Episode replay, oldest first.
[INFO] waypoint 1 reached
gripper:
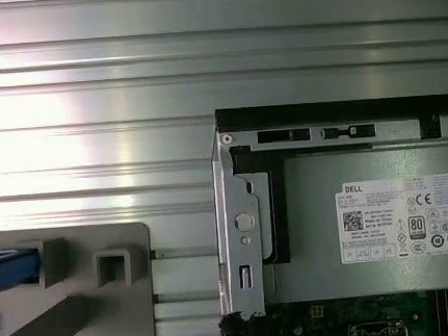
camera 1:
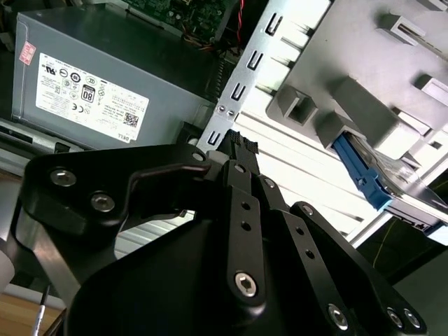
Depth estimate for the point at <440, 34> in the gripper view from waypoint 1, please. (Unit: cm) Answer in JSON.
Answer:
{"estimate_cm": 39.3}
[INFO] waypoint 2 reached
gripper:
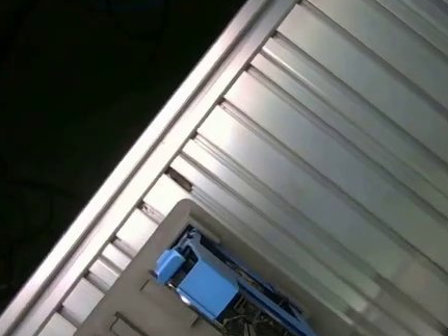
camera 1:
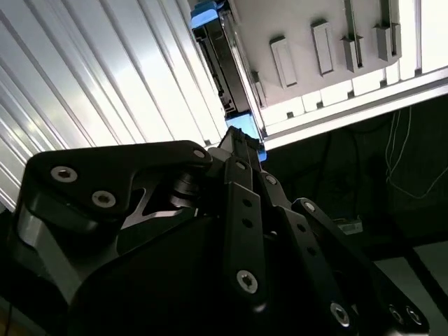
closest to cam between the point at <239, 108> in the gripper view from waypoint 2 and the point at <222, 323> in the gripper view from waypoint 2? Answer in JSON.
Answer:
{"estimate": "point at <222, 323> in the gripper view from waypoint 2"}
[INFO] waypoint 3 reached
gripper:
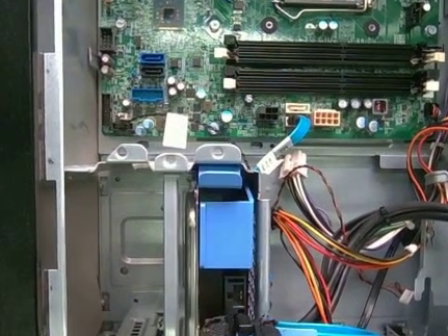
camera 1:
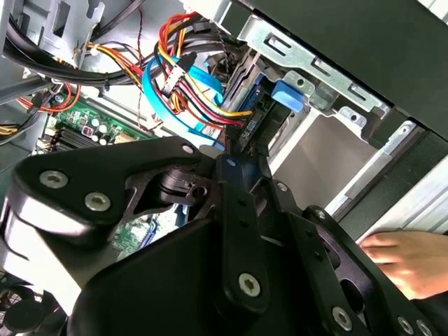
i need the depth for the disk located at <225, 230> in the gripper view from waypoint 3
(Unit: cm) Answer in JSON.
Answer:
{"estimate_cm": 16.1}
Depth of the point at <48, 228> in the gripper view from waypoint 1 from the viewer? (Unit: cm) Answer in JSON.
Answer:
{"estimate_cm": 36.3}
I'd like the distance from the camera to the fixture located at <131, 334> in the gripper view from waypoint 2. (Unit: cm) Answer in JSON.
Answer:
{"estimate_cm": 34.8}
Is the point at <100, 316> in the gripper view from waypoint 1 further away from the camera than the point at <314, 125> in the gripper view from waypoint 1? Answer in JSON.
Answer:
{"estimate": true}
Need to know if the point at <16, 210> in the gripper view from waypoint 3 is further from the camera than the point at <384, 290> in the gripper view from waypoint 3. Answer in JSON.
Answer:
{"estimate": false}
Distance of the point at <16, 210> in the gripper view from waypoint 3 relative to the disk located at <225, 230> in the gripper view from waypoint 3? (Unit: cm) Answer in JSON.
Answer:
{"estimate_cm": 7.6}
